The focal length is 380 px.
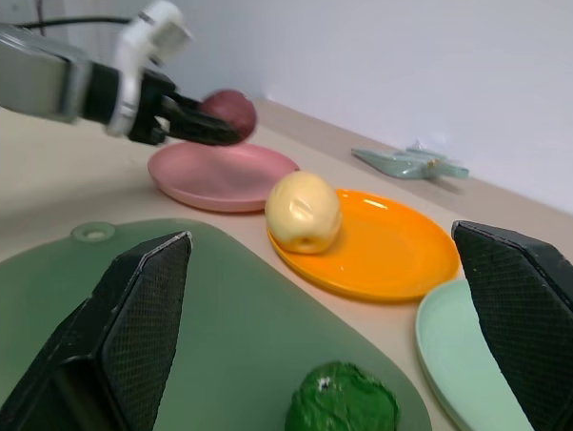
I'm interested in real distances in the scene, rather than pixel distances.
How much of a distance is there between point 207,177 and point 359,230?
204 mm

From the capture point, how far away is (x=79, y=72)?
28.3 cm

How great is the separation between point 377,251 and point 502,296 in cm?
31.5

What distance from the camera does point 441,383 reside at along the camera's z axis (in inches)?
9.33

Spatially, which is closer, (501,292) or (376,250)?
(501,292)

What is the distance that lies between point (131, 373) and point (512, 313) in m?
0.074

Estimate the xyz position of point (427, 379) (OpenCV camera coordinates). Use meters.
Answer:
(0.092, 0.106, 0.242)

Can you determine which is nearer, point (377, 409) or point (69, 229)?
point (377, 409)

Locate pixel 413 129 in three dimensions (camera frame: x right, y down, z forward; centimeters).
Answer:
(24.3, -16.5, 72.0)

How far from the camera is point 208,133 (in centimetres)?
36.1

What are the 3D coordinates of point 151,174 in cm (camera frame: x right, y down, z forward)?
(-16.1, -4.8, 44.7)

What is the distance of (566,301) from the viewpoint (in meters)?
0.062

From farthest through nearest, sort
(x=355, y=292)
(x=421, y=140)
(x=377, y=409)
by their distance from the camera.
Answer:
(x=421, y=140) → (x=355, y=292) → (x=377, y=409)

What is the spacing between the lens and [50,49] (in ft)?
0.898

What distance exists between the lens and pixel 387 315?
30.7cm

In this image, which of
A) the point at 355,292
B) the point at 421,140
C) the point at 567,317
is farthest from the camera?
the point at 421,140

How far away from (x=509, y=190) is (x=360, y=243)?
0.392 metres

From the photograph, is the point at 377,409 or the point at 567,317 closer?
the point at 567,317

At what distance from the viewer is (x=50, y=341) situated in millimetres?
59

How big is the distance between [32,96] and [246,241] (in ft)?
0.696

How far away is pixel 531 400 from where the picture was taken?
0.229 ft

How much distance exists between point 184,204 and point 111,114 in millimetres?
132

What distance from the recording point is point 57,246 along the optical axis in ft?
1.033
